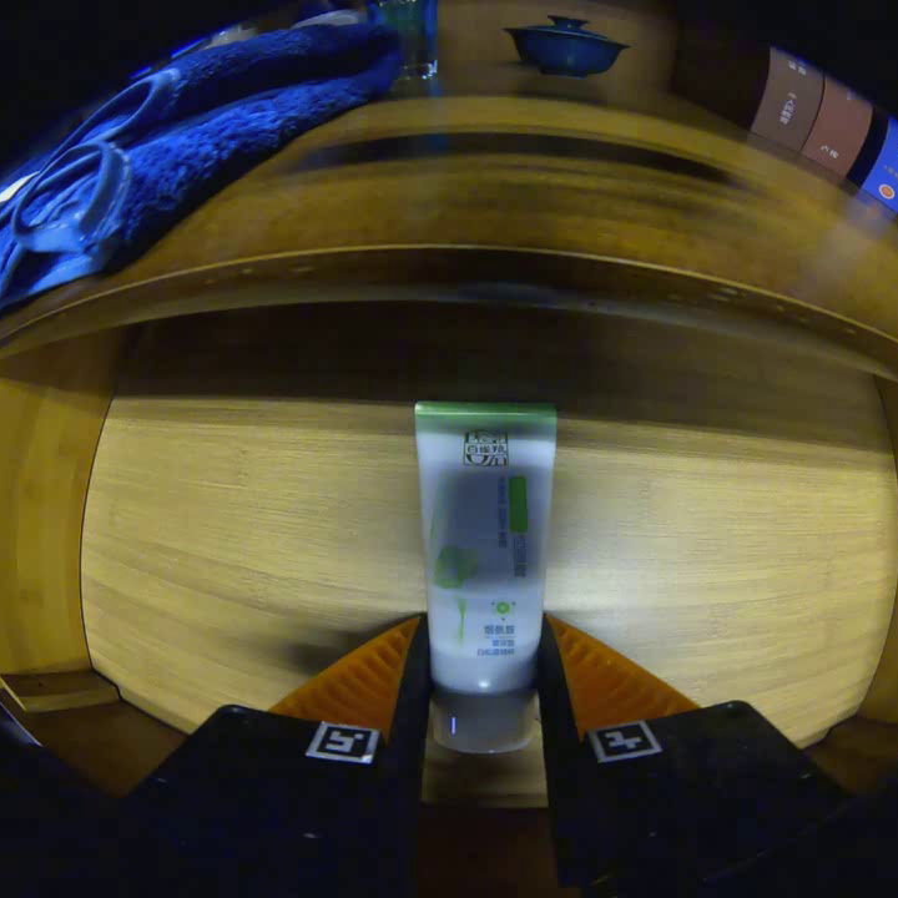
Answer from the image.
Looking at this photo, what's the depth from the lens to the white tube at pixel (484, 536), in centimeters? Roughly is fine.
I'd say 11 centimeters.
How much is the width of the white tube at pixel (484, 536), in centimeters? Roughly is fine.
Maybe 3 centimeters.
